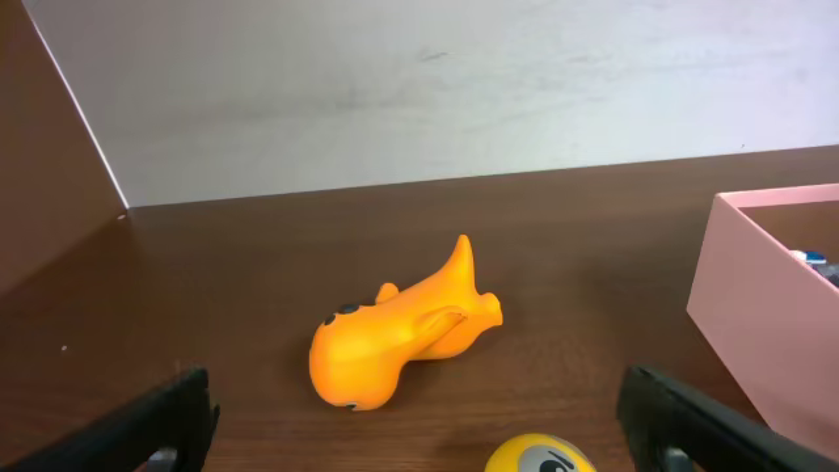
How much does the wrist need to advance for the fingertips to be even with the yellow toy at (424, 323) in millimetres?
158

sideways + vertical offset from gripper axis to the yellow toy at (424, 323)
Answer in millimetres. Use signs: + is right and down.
[2, 103]

